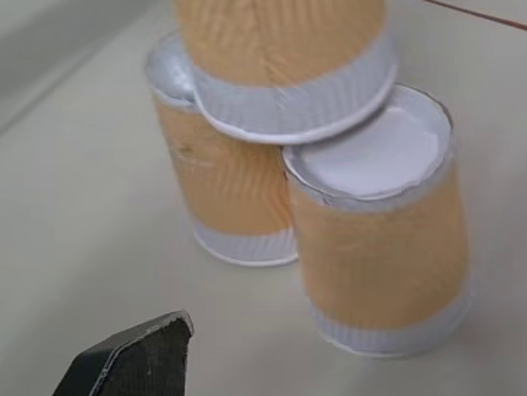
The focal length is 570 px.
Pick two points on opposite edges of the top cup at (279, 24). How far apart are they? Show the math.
Real span ≈ 5.7 cm
Edges: (186, 43), (383, 5)
Span in the image = √((383 − 186)² + (43 − 5)²) = 201 px
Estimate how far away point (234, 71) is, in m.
0.160
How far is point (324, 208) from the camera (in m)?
0.168
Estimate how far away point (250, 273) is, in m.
0.239
